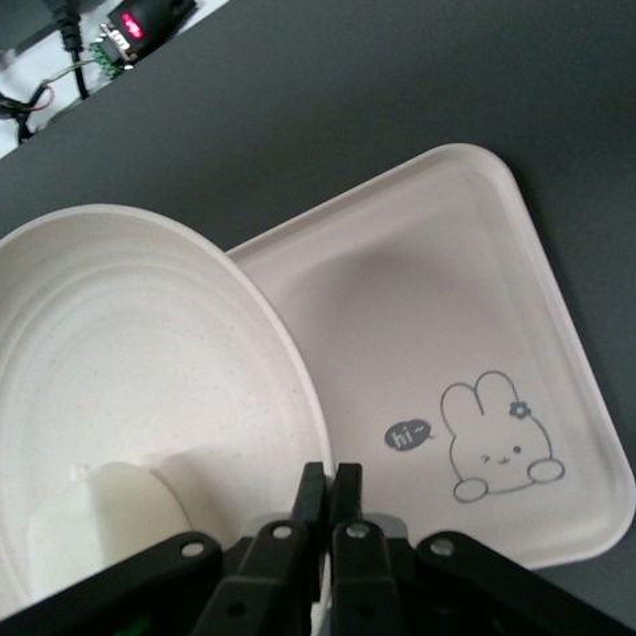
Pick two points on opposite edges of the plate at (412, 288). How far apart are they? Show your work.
Physical size ≈ 22.4 cm
Edges: (357, 188), (546, 565)
Size in pixels = √((546 - 357)² + (565 - 188)²) = 422 px
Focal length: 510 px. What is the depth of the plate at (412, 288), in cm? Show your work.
Distance = focal length · physical size / size in pixels = 510 · 22.4 / 422 = 27.1 cm
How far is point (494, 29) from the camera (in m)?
0.28
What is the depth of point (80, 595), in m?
0.10
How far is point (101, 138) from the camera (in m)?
0.38
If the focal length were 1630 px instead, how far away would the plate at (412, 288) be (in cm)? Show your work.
Distance = focal length · physical size / size in pixels = 1630 · 22.4 / 422 = 86.5 cm
